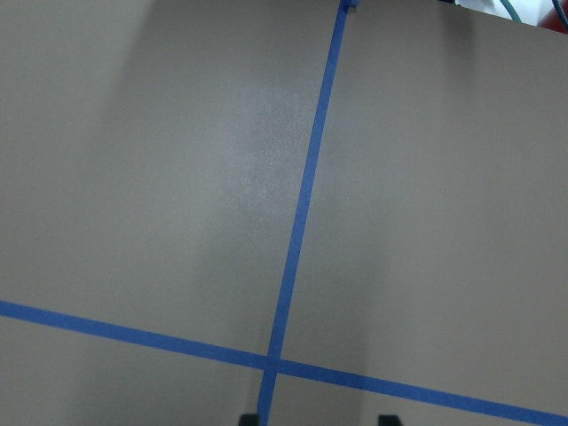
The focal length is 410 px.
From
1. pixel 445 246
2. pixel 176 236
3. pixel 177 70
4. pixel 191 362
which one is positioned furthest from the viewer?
pixel 177 70

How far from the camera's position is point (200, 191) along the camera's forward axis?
1.126 ft

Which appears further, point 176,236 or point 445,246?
point 445,246

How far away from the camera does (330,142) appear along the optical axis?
372mm

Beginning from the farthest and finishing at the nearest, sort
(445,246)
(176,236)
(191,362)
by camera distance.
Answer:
(445,246)
(176,236)
(191,362)

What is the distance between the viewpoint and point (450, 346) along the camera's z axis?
1.066ft

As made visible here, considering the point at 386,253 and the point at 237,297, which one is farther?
the point at 386,253

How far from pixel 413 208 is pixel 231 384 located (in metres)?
0.209

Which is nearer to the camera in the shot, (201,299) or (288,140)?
(201,299)

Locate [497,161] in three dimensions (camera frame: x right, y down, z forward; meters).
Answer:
(0.200, -0.047, 0.386)

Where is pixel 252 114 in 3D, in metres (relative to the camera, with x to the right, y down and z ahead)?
(-0.030, -0.088, 0.372)

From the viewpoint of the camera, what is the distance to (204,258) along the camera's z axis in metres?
0.325

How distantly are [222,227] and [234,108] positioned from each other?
113mm

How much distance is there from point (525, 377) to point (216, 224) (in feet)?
0.904

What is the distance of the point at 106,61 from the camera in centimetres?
37.3

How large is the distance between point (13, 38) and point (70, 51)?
5.2 centimetres

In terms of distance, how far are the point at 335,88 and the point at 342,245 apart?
0.154 meters

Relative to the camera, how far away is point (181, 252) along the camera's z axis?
32.5 centimetres

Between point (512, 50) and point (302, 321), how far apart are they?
362 millimetres

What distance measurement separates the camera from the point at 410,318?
0.329m

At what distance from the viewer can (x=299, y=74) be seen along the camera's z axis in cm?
39.3

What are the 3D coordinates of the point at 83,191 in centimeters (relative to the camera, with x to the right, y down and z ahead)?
(-16.3, -1.7, 33.2)

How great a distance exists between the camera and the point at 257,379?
0.988ft
